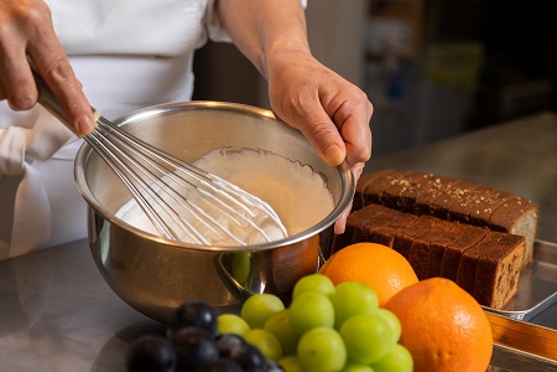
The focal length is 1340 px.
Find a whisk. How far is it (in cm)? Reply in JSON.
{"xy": [177, 189], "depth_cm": 109.6}
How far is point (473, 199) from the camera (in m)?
1.22
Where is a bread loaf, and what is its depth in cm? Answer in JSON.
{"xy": [443, 251], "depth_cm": 111.1}
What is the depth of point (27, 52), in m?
1.00
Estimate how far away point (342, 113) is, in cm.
109.9
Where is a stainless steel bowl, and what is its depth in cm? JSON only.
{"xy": [192, 263], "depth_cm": 92.3}
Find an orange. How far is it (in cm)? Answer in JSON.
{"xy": [370, 268], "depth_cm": 95.6}
